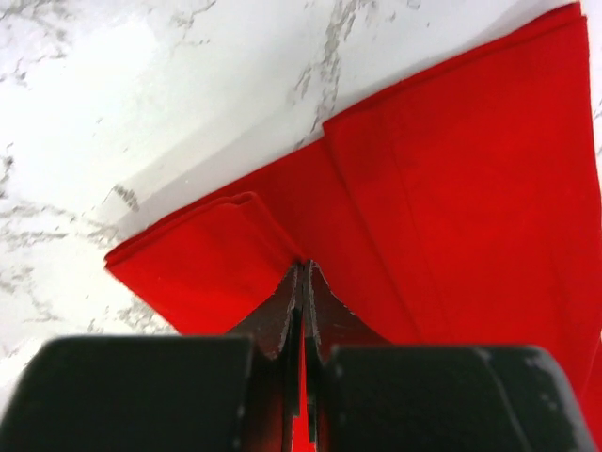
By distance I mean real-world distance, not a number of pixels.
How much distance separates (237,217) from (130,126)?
0.061m

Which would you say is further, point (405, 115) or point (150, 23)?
point (405, 115)

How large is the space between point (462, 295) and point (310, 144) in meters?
0.141

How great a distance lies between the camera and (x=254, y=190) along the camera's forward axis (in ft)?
0.595

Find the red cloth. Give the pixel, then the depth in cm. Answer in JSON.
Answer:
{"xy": [451, 188], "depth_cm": 20.5}

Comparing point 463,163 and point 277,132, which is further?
point 463,163

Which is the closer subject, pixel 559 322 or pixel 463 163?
pixel 463 163

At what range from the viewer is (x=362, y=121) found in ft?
0.593

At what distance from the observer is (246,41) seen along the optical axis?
0.159 metres

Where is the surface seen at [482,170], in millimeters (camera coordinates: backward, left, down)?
(-206, -99, -32)

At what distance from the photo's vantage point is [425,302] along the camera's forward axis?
9.19 inches

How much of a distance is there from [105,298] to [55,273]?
2.5 centimetres

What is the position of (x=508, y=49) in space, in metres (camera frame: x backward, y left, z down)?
(-0.183, -0.102, -0.090)

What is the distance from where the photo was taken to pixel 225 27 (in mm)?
156

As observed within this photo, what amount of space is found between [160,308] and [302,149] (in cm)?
11.0

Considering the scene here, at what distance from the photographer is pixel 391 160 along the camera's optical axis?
0.191m

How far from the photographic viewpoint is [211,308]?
0.639ft

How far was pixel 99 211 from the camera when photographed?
171 millimetres
